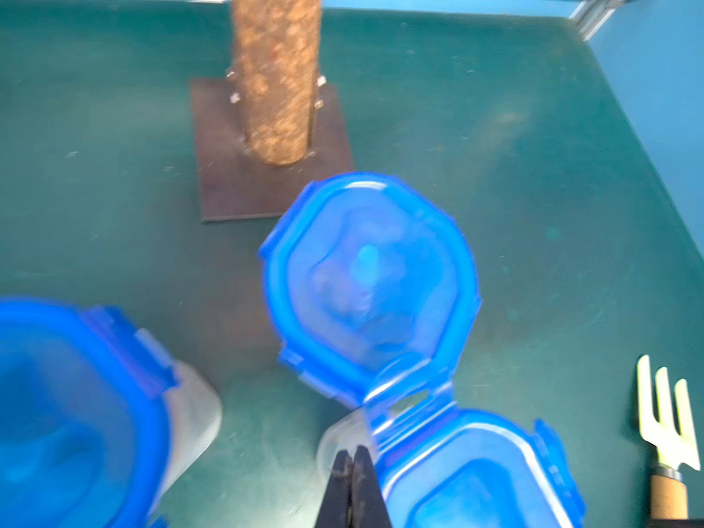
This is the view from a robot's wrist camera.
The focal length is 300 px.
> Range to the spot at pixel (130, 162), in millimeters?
251 millimeters
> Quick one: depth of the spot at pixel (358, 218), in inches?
5 inches
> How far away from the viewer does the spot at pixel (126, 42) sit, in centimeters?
29 centimeters
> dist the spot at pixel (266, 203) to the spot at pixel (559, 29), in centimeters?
51 centimeters
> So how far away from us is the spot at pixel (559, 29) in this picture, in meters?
0.47 meters
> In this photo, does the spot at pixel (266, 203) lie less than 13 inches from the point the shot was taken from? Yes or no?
Yes
